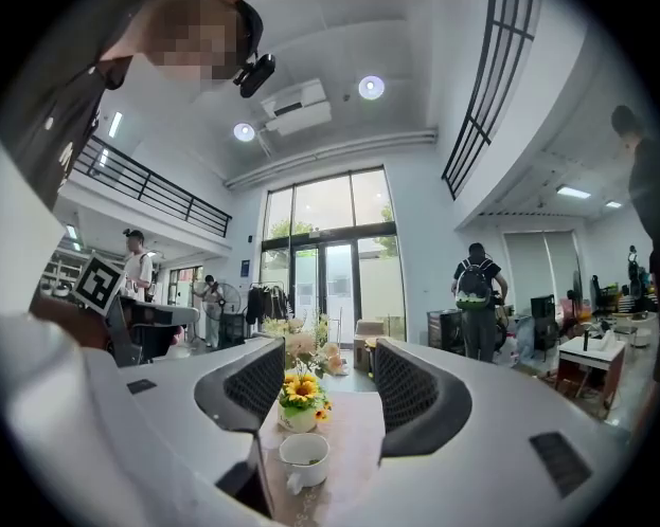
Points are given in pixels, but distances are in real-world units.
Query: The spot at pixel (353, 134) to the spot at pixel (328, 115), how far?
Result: About 1.0 m
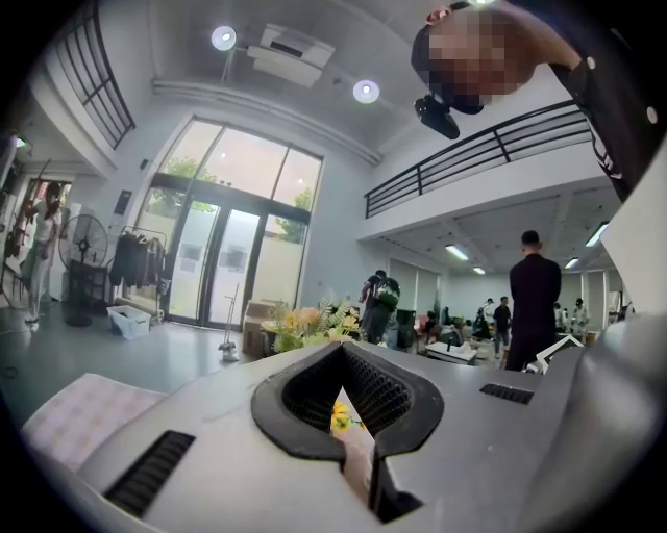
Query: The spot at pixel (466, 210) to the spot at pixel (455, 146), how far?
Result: About 1.3 m
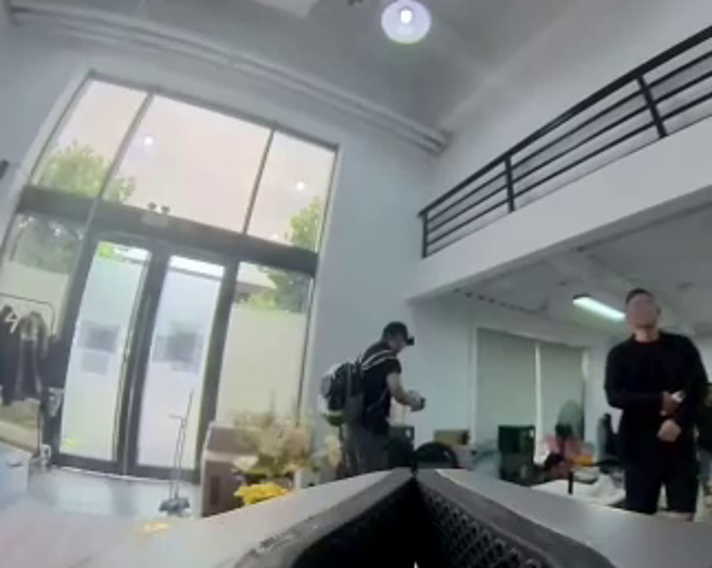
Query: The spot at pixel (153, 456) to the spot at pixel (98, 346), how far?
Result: About 1.2 m
